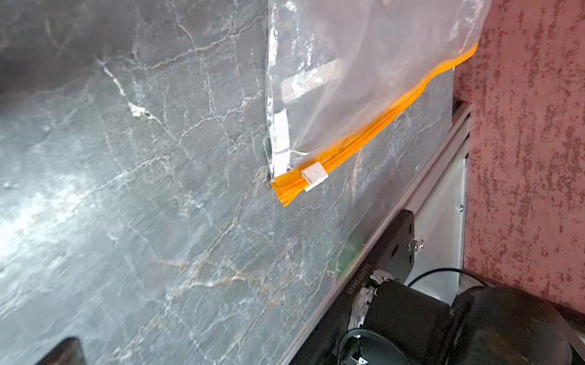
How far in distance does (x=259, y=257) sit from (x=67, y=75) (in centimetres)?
14.0

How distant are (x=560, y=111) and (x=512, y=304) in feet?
1.014

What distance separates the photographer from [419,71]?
1.126ft

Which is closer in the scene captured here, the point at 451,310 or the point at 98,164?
the point at 98,164

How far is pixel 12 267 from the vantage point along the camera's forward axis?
0.128 m

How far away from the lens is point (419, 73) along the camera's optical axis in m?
0.343

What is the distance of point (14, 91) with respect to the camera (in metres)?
0.114

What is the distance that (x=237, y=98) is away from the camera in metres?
0.189

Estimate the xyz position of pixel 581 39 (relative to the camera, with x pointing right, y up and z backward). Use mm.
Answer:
(308, 145, -428)

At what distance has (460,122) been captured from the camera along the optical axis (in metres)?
0.512

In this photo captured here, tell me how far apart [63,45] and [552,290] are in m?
0.677

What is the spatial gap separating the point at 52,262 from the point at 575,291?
2.145 ft

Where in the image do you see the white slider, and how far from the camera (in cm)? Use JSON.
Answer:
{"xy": [313, 174], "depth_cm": 23.4}

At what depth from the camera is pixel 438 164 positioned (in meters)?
0.469

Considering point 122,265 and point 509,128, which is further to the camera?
point 509,128

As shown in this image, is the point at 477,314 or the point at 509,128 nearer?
the point at 477,314

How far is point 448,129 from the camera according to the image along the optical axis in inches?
18.66

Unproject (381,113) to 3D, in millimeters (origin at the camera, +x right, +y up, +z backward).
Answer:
(67, 50, -303)
